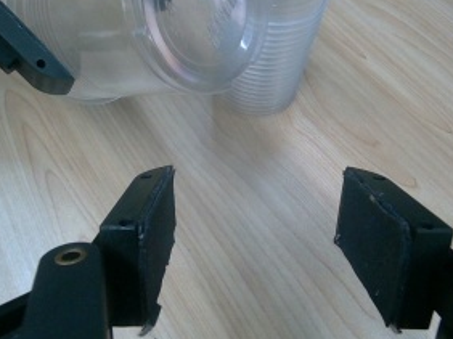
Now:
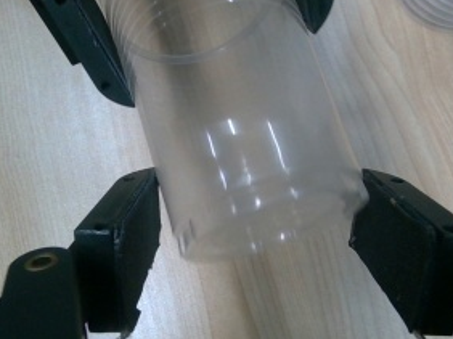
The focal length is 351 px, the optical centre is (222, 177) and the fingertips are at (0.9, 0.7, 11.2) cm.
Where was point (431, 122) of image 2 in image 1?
[277, 180]
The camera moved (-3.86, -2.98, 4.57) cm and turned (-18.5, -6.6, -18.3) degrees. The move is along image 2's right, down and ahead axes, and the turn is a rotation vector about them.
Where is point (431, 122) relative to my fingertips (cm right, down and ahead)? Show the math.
In image 1: (277, 180)
Lens distortion: small
With the camera's turn undone = (277, 180) rotated by (18.5, 6.6, 18.3) degrees = (337, 89)
Disparity in x = 337 - 431 = -94 px
Pixels from centre = 337 - 222 = 115 px
Depth = (focal length · move right - pixels from centre · move ahead) / disparity = (351 · (-3.86) - 115 · 4.57) / (-94) = (-1354.86 - 525.55) / (-94) = -1880.41 / (-94) = 20.0 cm
Right of the camera = (x - centre x) · depth / focal length = (431 - 222) · 20.0 / 351 = 11.9 cm
Down from the camera = (y - centre y) · depth / focal length = (122 - 177) · 20.0 / 351 = -3.1 cm
From the fingertips = (right, down, depth) - fingertips = (11.9, -3.1, 20.0) - (0.9, 0.7, 11.2) = (11.0, -3.8, 8.8) cm
Would the fingertips close on that exact spot? no
